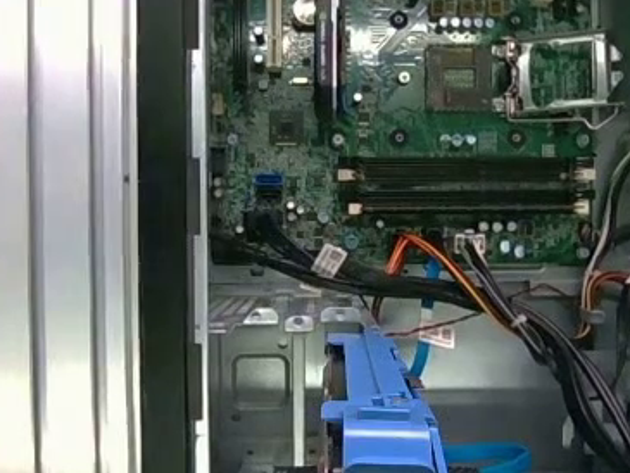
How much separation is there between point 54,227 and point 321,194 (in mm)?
177

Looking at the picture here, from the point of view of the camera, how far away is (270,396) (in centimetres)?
44.7

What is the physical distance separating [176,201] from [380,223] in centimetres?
17.4

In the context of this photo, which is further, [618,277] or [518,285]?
[518,285]

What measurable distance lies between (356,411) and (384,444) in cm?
2.0

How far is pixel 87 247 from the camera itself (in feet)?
1.482

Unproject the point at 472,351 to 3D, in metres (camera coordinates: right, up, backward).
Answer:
(0.105, -0.076, -0.453)

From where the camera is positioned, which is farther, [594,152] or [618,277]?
[594,152]

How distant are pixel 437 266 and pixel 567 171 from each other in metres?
0.107

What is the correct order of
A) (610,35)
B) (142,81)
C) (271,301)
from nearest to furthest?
(142,81) → (271,301) → (610,35)

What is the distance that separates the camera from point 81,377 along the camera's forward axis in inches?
17.81

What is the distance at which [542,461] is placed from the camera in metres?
0.451

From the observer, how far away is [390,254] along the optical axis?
42.5cm

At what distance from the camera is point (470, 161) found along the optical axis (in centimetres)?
42.6

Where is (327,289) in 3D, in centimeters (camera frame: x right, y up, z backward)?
(0.7, -2.9, -37.5)

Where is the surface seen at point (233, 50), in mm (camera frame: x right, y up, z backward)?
(-50, 116, -428)

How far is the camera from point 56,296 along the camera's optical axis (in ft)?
1.483

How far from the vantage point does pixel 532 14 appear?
0.430 meters

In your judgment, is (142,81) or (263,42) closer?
(142,81)

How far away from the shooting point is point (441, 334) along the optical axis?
391 millimetres

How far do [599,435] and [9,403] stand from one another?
0.361m

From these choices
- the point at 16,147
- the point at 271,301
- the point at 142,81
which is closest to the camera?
the point at 142,81

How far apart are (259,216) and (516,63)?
0.621 feet
